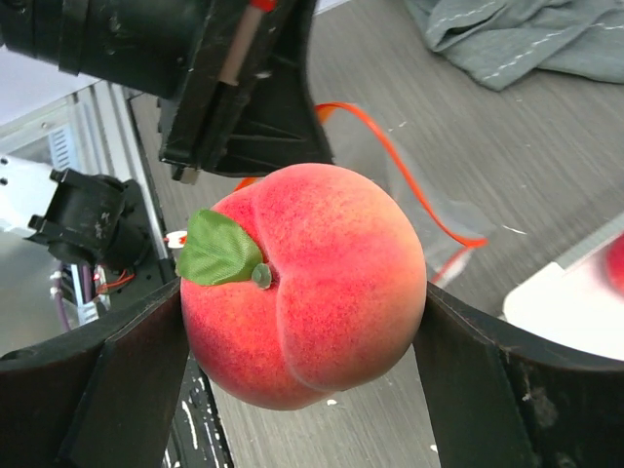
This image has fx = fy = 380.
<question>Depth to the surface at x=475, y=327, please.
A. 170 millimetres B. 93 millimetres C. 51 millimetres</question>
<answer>B</answer>
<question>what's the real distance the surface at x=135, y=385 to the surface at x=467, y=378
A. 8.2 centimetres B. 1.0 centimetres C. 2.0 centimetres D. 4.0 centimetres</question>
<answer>A</answer>
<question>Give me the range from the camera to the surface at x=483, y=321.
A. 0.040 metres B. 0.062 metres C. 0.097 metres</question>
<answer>C</answer>
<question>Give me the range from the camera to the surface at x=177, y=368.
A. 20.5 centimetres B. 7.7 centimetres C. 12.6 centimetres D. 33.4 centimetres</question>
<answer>C</answer>
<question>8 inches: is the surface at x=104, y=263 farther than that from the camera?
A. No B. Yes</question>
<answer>B</answer>
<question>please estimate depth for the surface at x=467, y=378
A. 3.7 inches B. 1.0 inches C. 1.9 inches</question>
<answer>A</answer>
